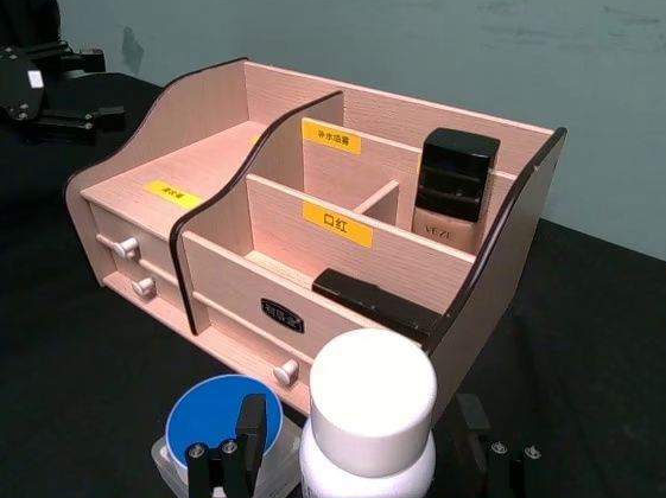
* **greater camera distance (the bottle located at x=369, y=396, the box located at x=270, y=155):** The box
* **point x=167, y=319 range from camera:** 34.0 cm
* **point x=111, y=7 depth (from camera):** 78.8 cm
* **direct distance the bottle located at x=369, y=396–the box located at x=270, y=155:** 22.9 cm
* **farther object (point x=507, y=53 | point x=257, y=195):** Point x=507, y=53
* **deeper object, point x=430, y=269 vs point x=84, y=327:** Point x=84, y=327
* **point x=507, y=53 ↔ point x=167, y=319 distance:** 37.3 cm
